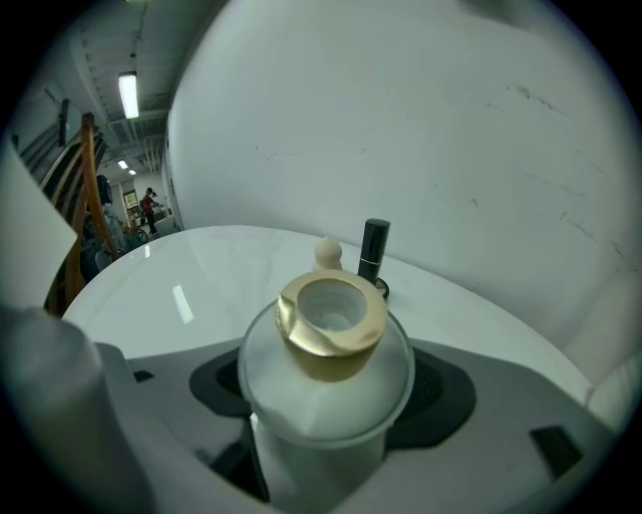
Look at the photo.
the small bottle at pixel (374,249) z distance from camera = 0.124 metres.
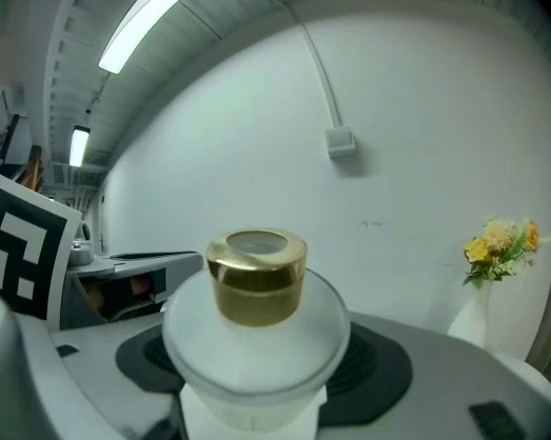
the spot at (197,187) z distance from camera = 0.768 metres.
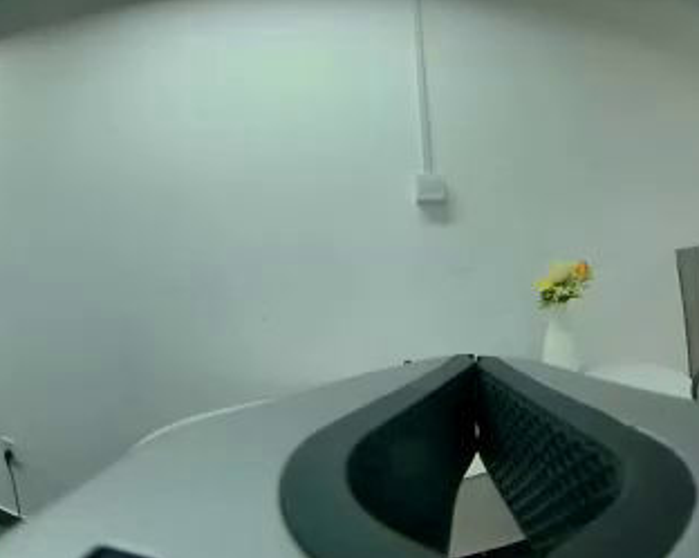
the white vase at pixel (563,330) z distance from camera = 0.778 metres.
